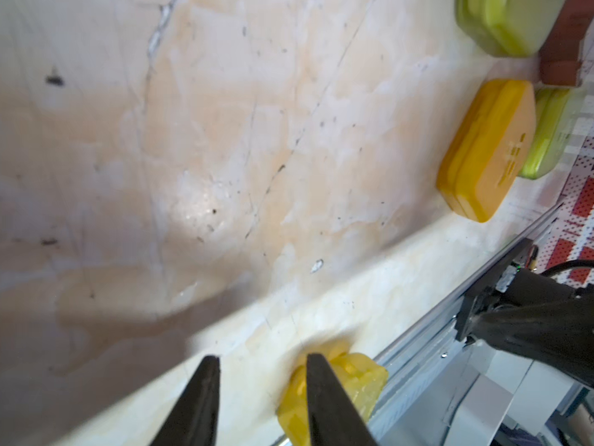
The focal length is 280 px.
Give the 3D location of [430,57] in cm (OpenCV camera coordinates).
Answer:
(5.8, -6.9, 13.3)

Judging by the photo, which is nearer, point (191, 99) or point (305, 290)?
point (191, 99)

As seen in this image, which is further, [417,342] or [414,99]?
[417,342]

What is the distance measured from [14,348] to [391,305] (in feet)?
0.668

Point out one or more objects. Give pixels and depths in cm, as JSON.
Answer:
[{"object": "orange-yellow pillbox", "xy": [488, 151], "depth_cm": 17.3}]

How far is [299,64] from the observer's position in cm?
8.7

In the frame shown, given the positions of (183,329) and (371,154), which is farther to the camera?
(371,154)

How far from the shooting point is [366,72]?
4.31 inches

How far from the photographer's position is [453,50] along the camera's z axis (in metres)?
0.144

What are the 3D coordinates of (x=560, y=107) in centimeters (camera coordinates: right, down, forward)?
(19.9, -8.4, 24.1)

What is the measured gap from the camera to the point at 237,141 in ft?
0.271

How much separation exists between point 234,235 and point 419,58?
108 millimetres

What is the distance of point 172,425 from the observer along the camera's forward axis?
0.063 m

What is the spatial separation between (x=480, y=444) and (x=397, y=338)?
0.507m

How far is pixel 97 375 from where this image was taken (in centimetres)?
8.0

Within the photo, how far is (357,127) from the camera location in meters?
0.117

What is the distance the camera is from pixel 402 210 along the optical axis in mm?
171

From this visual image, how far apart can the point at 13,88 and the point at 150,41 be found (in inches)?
1.10
